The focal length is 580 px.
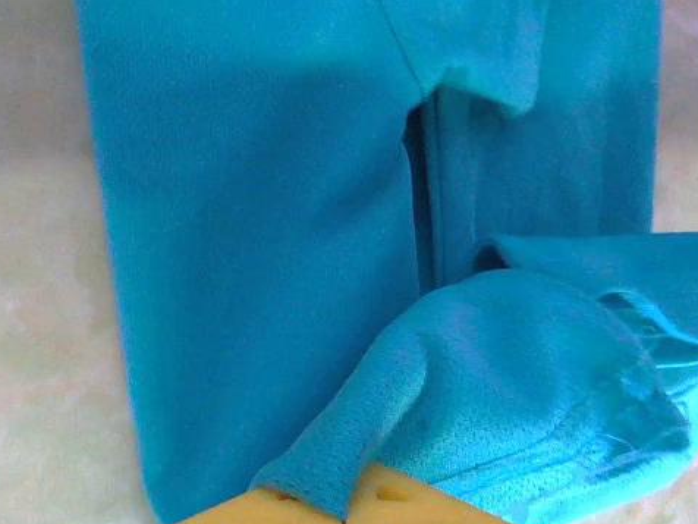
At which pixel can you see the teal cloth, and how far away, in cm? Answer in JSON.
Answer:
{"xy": [499, 383], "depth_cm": 10.0}

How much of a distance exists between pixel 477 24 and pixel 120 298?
5.20 inches

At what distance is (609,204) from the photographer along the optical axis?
23.5cm

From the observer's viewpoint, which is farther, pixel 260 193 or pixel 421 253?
pixel 421 253

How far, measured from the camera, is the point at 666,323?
5.34 inches

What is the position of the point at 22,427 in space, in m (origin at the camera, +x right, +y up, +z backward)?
(-0.086, -0.044, -0.148)

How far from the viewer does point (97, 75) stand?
5.57 inches

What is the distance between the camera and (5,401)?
0.477ft

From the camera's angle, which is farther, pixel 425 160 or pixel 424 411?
pixel 425 160

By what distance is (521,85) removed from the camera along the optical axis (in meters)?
0.193

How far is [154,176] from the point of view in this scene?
14.7cm

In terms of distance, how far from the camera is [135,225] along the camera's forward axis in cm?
14.9

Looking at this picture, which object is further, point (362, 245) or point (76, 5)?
point (362, 245)

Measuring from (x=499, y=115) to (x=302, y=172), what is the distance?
0.080m

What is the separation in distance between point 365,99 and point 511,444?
10.2 centimetres

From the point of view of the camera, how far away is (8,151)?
139mm

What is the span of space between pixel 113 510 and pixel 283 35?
0.141 m

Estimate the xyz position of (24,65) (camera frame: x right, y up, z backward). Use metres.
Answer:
(-0.079, 0.048, -0.138)
